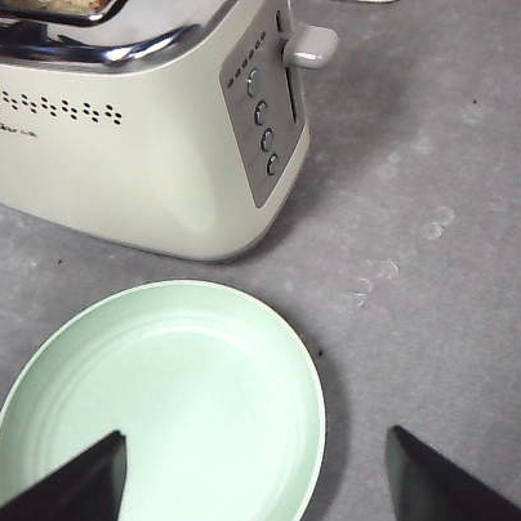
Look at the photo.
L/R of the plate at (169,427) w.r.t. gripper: left
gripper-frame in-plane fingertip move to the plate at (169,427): left by 5.4 centimeters; down by 12.8 centimeters
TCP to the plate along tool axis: 20.6 centimeters
